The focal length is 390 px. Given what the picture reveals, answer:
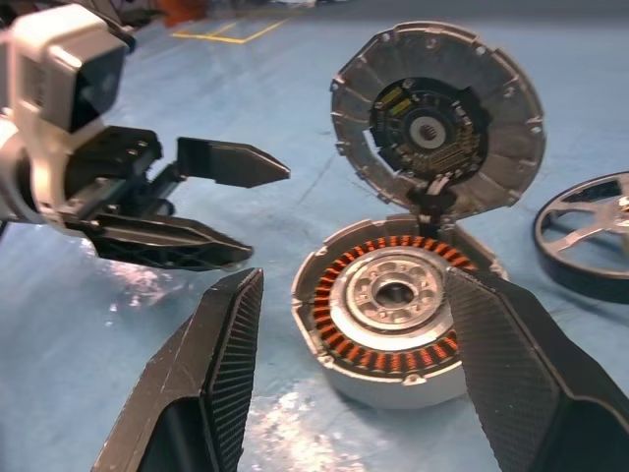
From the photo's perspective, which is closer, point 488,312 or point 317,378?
point 488,312

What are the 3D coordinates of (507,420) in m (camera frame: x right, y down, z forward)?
(0.037, 0.034, 0.073)

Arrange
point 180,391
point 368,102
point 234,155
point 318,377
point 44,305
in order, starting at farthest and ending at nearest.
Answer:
point 44,305 > point 234,155 > point 318,377 > point 368,102 > point 180,391

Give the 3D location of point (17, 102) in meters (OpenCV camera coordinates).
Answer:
(-0.131, -0.060, 0.172)

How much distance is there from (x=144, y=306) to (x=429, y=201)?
7.47 inches

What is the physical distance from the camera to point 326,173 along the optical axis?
1.053 ft

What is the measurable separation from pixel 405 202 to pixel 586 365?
140mm

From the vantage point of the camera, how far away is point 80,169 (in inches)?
7.61

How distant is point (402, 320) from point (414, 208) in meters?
0.058

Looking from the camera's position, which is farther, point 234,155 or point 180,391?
point 234,155

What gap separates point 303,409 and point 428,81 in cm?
15.3

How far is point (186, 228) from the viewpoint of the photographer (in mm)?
180

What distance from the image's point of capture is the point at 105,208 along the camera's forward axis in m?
0.190

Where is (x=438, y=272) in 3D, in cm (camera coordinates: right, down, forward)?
(6.1, 1.7, 18.2)

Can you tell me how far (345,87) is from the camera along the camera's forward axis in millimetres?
167

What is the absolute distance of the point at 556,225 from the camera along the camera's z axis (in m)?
0.222

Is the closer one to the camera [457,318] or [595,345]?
[457,318]

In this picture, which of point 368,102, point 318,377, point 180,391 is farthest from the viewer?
point 318,377

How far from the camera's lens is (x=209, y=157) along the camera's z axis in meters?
0.235

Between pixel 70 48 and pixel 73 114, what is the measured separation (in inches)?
1.16

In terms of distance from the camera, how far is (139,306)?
0.840 feet

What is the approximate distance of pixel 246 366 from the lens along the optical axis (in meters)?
0.082

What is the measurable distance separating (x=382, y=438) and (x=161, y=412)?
0.133 metres
